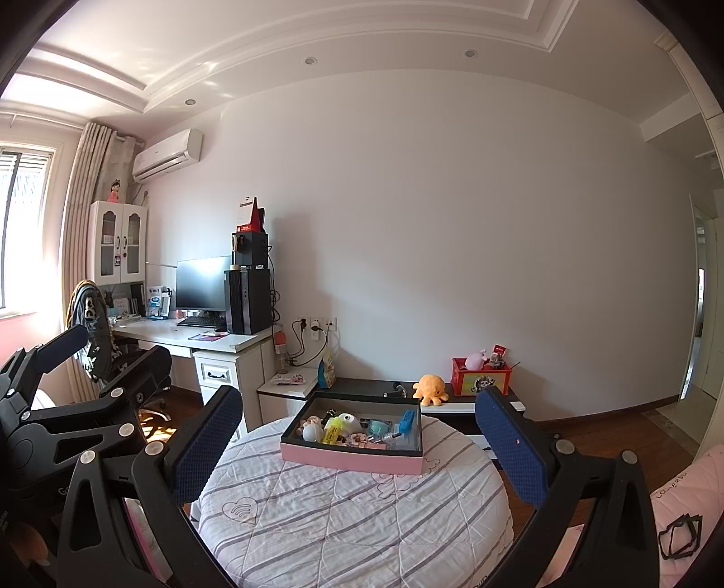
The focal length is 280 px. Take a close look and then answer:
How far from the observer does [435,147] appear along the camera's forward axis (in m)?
1.526

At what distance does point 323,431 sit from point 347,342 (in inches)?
47.57

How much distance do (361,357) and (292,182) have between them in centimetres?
124.9

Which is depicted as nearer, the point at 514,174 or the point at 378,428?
the point at 378,428

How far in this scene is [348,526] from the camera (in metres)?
0.340

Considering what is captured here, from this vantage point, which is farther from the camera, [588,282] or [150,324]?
[150,324]

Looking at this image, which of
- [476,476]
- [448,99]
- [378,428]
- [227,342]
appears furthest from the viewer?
[448,99]

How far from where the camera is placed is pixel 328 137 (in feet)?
5.350

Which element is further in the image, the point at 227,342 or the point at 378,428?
the point at 227,342

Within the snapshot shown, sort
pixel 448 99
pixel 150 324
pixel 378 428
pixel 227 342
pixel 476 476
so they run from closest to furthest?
1. pixel 476 476
2. pixel 378 428
3. pixel 227 342
4. pixel 448 99
5. pixel 150 324

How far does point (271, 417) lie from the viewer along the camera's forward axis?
1.489 metres

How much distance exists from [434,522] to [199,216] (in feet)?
7.567

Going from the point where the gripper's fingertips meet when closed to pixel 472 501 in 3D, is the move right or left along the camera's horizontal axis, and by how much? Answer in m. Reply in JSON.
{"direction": "right", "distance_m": 0.198}

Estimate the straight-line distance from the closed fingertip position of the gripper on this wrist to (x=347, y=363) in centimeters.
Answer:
167.8

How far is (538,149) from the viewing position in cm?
138.7

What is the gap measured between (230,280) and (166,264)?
107.6 cm

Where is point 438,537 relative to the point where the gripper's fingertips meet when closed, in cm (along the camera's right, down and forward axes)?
(12.2, 30.6, 17.2)

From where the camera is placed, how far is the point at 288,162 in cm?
169.5

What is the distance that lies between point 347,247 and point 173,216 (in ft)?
5.187

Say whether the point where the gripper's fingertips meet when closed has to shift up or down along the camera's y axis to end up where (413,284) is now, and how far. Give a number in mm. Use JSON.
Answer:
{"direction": "up", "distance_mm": 187}

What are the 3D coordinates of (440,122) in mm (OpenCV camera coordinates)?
(561, -1250, 1493)

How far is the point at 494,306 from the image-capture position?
158.0 centimetres

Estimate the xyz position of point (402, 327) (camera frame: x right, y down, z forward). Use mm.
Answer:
(282, 106, 1691)

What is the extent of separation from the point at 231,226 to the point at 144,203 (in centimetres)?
123.4

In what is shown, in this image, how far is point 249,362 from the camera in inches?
55.70

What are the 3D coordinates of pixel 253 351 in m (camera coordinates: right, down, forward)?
(-0.571, 0.229, 1.463)

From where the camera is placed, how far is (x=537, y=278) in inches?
59.33
